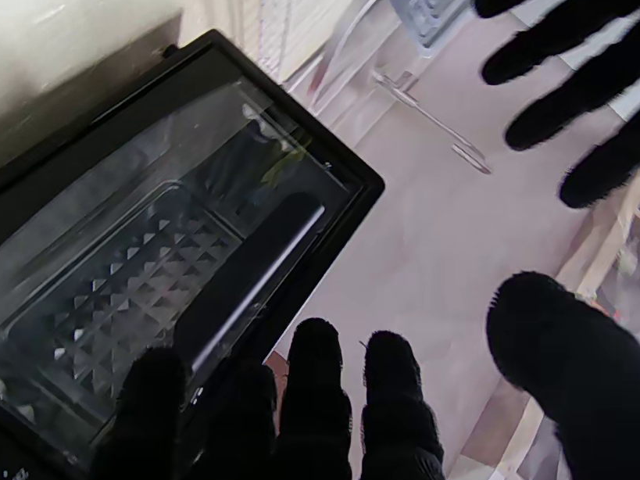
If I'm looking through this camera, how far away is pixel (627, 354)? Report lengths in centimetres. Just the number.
6.5
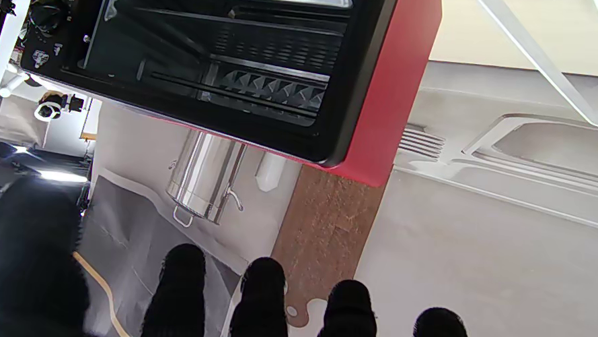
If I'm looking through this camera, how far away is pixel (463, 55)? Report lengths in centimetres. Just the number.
47.8
